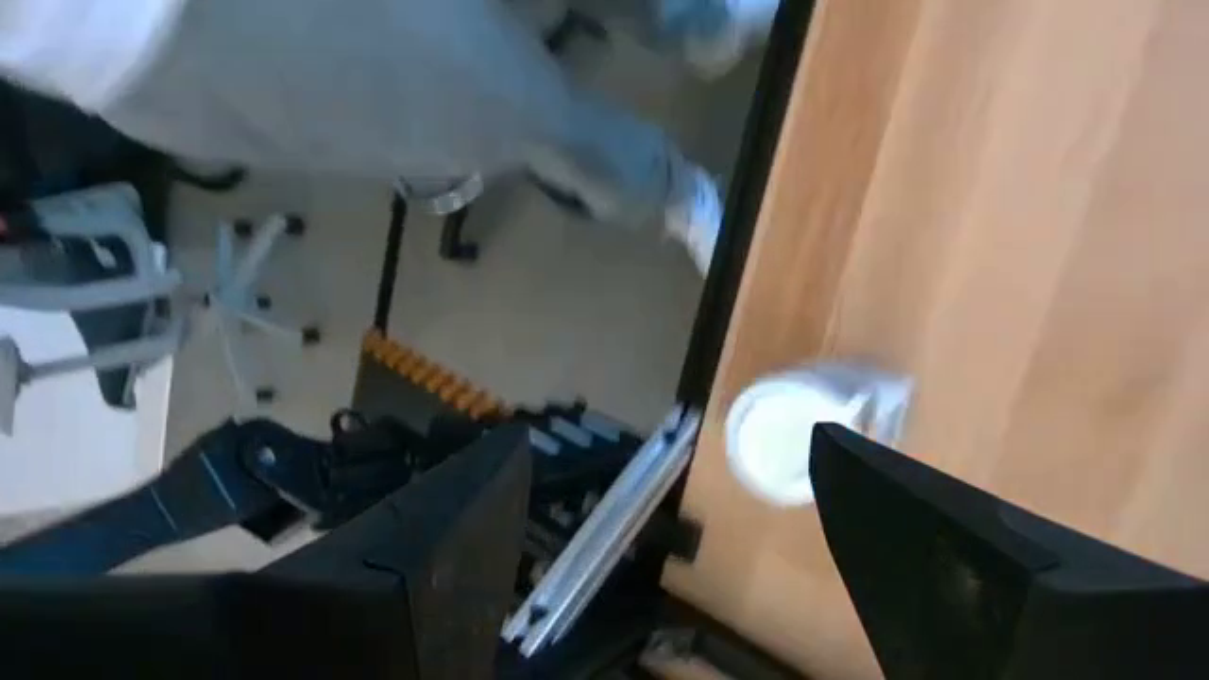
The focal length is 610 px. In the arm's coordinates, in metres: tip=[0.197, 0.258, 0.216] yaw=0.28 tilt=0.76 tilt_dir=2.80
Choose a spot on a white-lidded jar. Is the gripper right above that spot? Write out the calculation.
White-lidded jar: at (794, 431)
Spot straight below the gripper: (932, 402)
Gap right in the image: about -0.023 m
Gap up in the image: about -0.007 m
Image right, in the arm's axes = (cos(yaw), sin(yaw)) = (cos(0.28), sin(0.28)) = (0.961, 0.276)
Image up, in the arm's axes = (-sin(yaw), cos(yaw)) = (-0.276, 0.961)
Move = gap right * image right + gap up * image up = -0.023 * (0.961, 0.276) + (-0.007) * (-0.276, 0.961) = (-0.020, -0.013) m
New position = tip + move = (0.197, 0.258) + (-0.020, -0.013) = (0.177, 0.245) m
Length of the move = sqrt((-0.020)^2 + (-0.013)^2) = 0.024 m
Lined up (within 0.02 m)? 0.024 >= 0.02, so no
